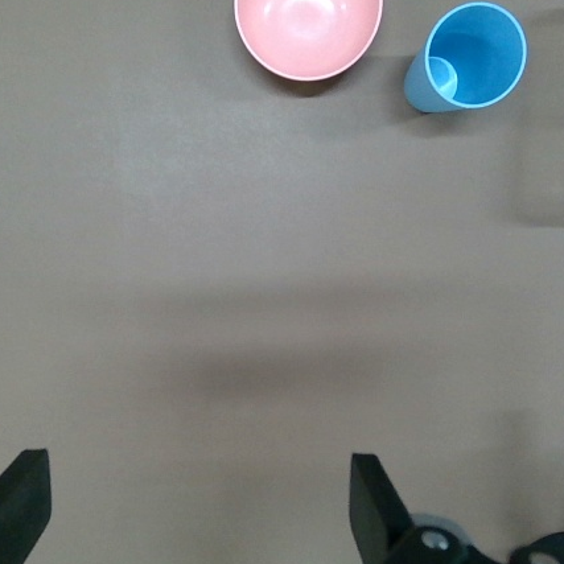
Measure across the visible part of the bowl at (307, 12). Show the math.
Real span ~ 13.4 cm
Edge pixels: (235, 19), (379, 19)
Span in pixels = 379 - 235 = 144 px
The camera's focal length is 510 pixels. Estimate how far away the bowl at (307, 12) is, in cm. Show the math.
Distance from the camera = focal length * real span / span in pixels = 510 * 13.4 / 144 = 47.5 cm
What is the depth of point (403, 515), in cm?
11.5
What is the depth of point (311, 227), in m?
0.545
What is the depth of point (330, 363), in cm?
56.5
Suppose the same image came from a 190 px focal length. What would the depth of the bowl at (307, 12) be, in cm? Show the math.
Distance from the camera = focal length * real span / span in pixels = 190 * 13.4 / 144 = 17.7 cm
